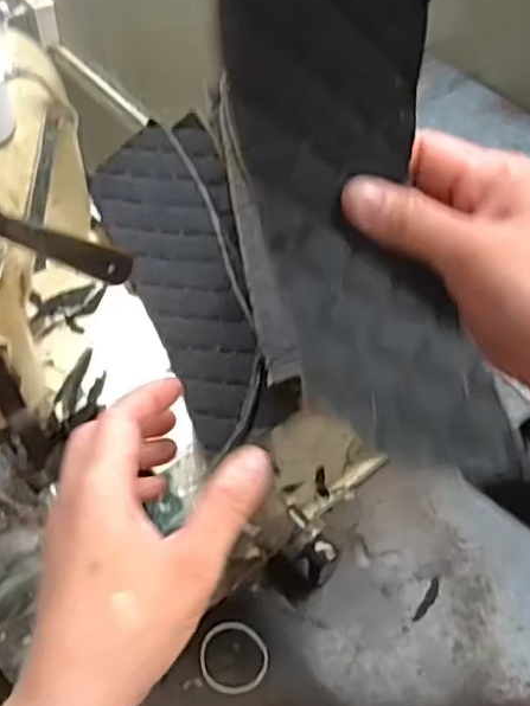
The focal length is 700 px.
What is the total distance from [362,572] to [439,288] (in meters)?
0.32

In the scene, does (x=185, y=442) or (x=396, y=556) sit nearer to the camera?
(x=185, y=442)

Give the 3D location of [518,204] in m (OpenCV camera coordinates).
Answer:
(0.097, -0.056, 0.269)

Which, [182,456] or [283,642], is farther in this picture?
[283,642]

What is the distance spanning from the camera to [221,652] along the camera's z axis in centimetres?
48.6

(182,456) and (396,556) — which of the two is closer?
(182,456)

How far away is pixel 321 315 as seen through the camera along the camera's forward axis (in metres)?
0.28

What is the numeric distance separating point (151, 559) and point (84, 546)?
0.080 feet

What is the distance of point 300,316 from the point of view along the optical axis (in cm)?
27.8

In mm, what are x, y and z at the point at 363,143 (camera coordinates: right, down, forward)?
(39, -81, 275)

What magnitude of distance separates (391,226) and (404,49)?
0.204 feet

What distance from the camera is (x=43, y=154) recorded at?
384 millimetres

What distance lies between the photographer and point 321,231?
280 mm

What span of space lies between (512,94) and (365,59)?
496 millimetres

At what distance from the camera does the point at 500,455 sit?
24.4 cm

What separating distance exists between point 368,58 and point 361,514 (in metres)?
0.38

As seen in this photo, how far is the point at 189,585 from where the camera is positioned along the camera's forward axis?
243 millimetres

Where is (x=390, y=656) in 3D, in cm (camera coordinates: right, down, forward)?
(9.0, 21.8, 49.0)

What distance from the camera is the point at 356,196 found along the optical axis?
274mm

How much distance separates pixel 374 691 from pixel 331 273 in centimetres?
33.0

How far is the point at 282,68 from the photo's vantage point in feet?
0.81
